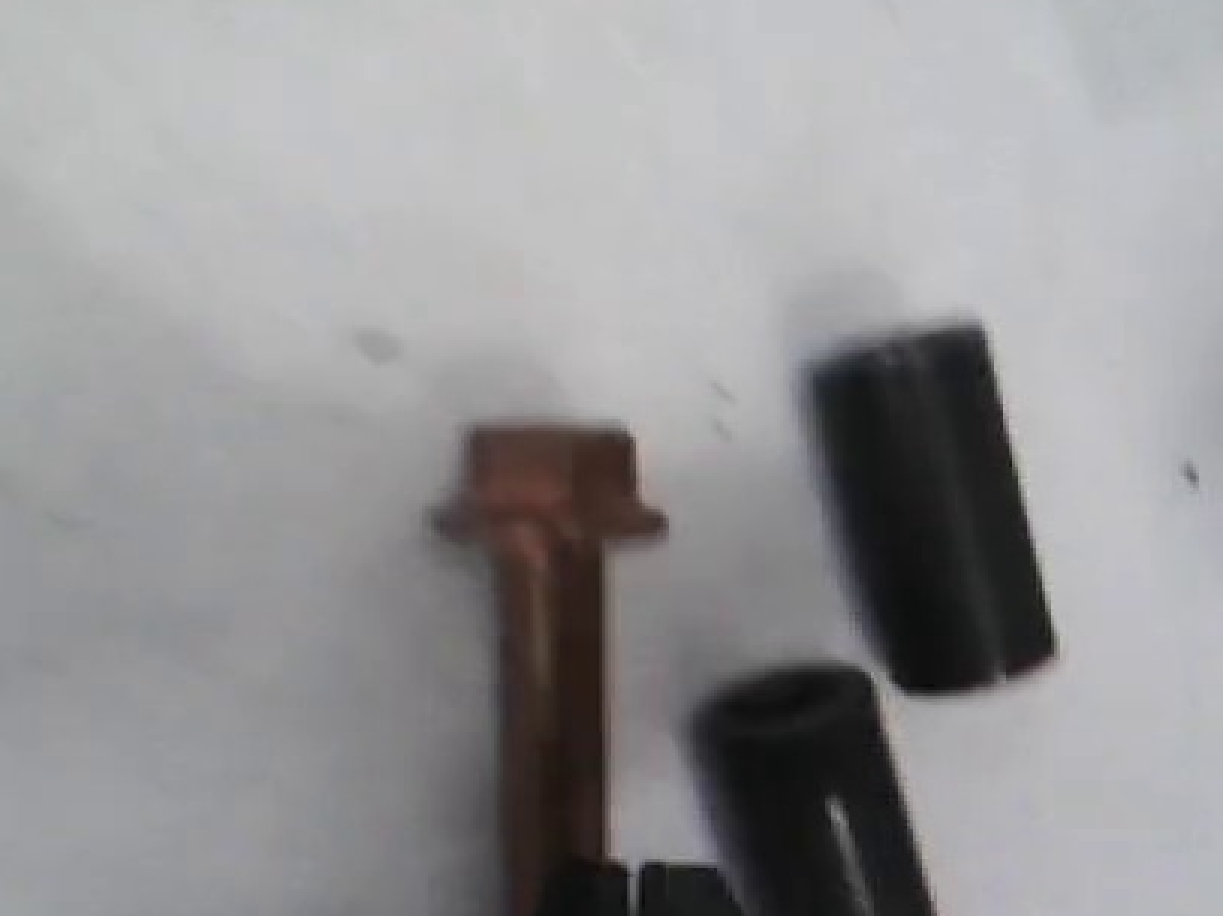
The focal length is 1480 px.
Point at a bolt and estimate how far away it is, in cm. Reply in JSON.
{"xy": [549, 498], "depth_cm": 12.4}
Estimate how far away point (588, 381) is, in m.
0.132
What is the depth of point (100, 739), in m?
0.112
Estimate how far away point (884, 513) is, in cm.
14.5
